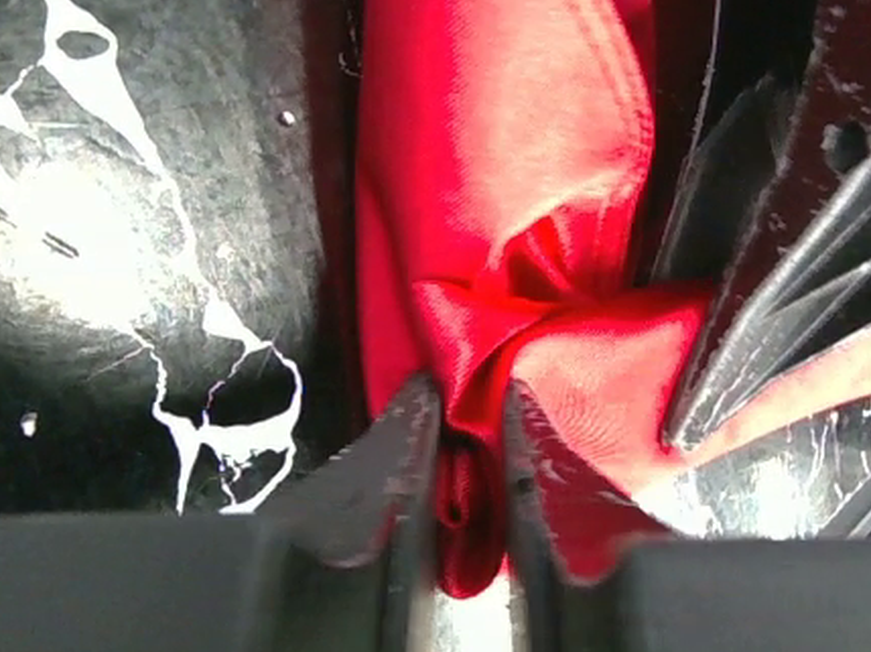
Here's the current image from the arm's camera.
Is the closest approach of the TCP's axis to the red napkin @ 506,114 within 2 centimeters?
No.
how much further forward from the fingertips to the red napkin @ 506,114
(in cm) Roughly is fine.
About 3 centimeters.
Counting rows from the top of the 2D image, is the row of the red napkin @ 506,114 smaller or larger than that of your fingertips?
Smaller.
